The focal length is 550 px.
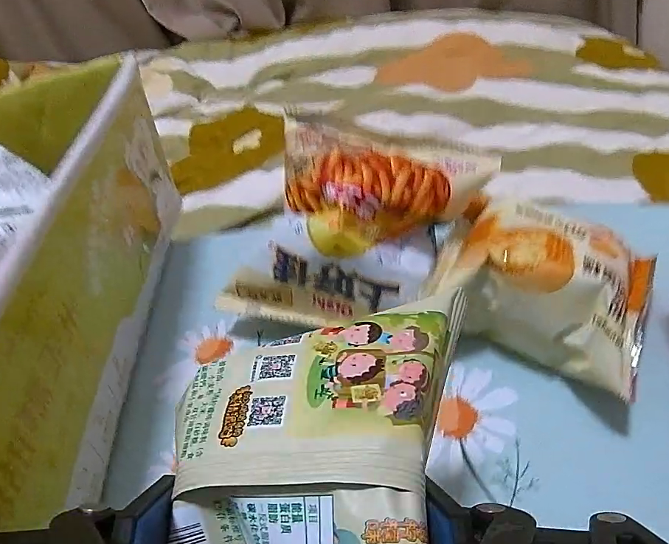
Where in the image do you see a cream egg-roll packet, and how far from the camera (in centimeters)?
(562,291), 21.8 centimeters

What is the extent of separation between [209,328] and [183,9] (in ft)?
3.683

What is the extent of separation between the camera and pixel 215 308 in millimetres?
300

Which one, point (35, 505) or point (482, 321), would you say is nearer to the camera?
point (35, 505)

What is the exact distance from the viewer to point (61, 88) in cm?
31.4

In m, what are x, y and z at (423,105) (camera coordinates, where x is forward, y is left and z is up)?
(0.811, -0.136, 0.258)

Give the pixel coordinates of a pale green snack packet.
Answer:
(311, 409)

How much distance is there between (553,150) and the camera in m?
0.713

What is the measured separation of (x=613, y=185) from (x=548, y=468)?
54.7 centimetres

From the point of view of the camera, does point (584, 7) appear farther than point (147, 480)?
Yes

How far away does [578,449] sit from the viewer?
214 millimetres

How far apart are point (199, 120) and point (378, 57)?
13.66 inches

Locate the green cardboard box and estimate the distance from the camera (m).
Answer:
(38, 320), 0.174 m

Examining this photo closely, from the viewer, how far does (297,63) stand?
0.992 meters

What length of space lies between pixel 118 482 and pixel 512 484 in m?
0.175

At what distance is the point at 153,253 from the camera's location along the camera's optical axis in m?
0.301

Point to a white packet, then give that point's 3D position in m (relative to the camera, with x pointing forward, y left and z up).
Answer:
(326, 283), at (0.250, 0.004, -0.005)

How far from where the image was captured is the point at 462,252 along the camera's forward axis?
0.802 ft

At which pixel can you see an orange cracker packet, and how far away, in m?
[378, 187], 0.243 m

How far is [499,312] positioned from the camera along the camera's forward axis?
9.34 inches

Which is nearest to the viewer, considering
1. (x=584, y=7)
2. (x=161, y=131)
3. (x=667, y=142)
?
(x=667, y=142)

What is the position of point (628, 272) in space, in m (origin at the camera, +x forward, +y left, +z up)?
(0.230, -0.136, 0.004)
